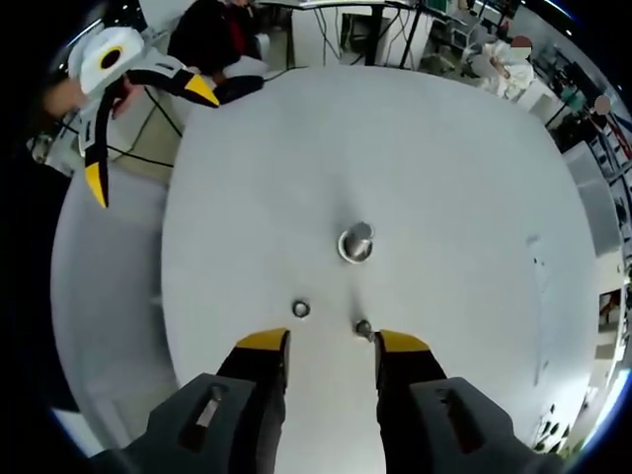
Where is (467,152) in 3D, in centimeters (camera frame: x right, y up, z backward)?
(25.1, 15.5, -27.8)

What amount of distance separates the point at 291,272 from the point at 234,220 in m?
0.095

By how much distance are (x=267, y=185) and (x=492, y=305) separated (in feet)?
1.132

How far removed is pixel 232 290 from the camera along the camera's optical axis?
0.216m

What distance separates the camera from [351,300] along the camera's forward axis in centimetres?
21.5

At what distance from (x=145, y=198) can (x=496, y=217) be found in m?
0.538

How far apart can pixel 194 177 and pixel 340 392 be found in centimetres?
34.1

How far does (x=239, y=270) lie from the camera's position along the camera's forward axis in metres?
0.223

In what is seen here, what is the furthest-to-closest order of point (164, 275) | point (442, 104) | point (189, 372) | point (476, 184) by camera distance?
point (442, 104) → point (476, 184) → point (164, 275) → point (189, 372)

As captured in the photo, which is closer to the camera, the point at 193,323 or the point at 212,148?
the point at 193,323

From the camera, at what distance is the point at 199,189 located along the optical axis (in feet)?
0.825

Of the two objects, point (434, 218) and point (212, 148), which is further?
point (212, 148)

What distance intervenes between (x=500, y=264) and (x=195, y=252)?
1.375 ft

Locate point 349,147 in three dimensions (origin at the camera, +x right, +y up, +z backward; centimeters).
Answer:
(3.6, 13.0, -26.9)

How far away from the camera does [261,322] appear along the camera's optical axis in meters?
0.207

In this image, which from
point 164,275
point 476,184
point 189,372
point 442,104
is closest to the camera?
point 189,372

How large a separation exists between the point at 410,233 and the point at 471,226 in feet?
0.340

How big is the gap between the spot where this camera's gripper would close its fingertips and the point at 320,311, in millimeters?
87

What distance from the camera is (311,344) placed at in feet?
0.663

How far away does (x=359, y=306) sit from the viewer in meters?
0.213

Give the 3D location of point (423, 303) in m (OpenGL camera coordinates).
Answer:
(0.114, -0.071, -0.213)

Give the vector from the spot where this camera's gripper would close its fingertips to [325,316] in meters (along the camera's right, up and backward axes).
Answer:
(-0.002, -0.016, -0.085)

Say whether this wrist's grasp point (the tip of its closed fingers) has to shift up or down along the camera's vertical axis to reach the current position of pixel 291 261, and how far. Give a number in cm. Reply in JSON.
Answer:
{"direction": "up", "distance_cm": 4.1}

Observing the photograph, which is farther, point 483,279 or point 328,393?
point 483,279

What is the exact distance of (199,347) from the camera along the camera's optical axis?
0.643ft

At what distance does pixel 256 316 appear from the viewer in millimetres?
209

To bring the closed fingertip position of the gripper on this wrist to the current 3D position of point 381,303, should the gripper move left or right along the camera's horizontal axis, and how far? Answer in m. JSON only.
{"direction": "right", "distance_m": 0.059}
